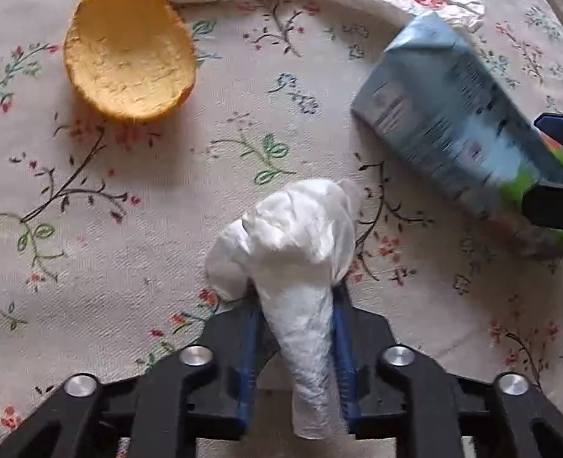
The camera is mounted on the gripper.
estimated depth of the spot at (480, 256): 16.0 cm
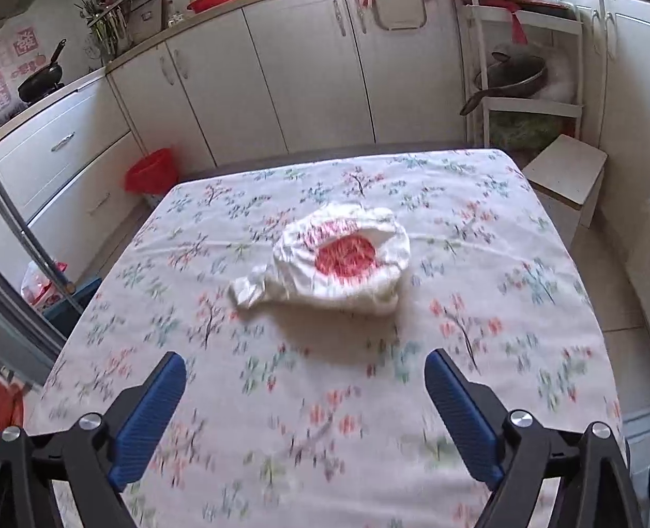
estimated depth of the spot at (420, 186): 32.3 cm
